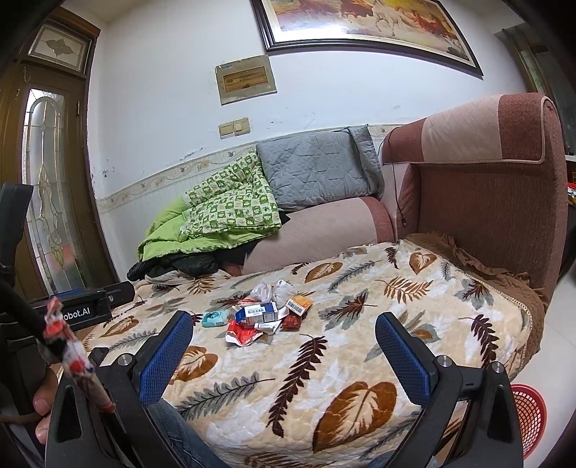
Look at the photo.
farther from camera: the point at <264, 317> or the point at <344, 411>?
Answer:
The point at <264, 317>
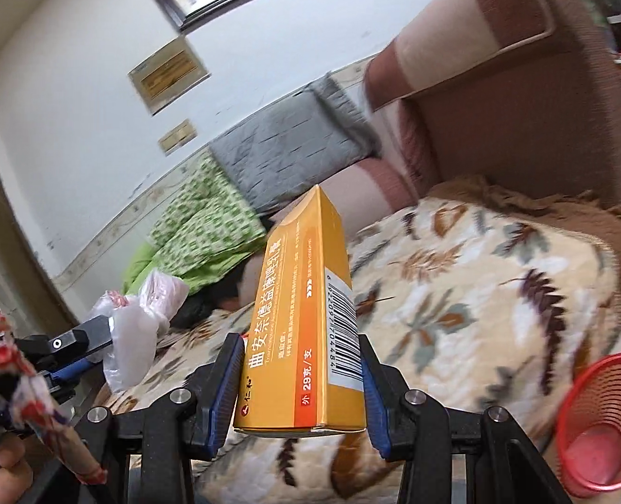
farther from camera: the point at <401, 51> or the point at <246, 145>?
Answer:
The point at <246, 145>
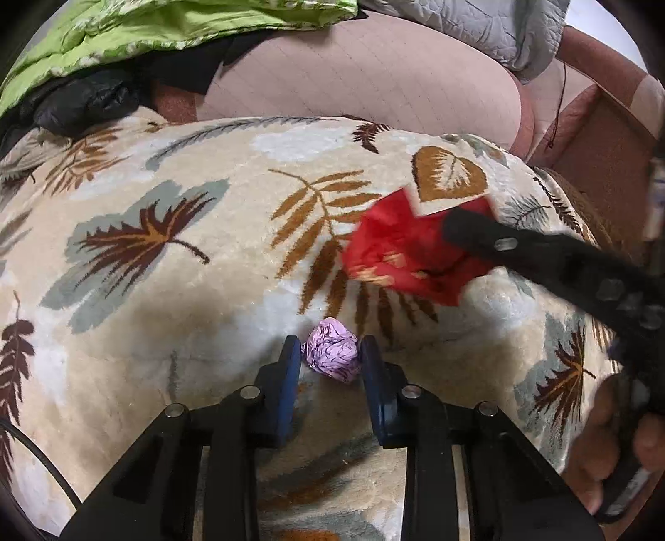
farther from camera: the point at <158, 176> or the point at <217, 130>?
Answer:
The point at <217, 130>
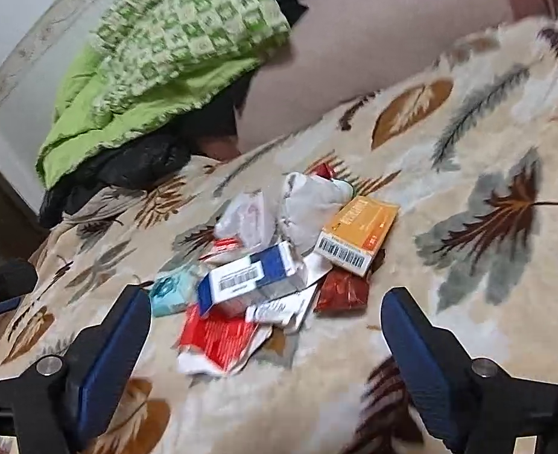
farther from camera: the point at <146, 192> or the point at <462, 204>?
Answer:
The point at <146, 192>
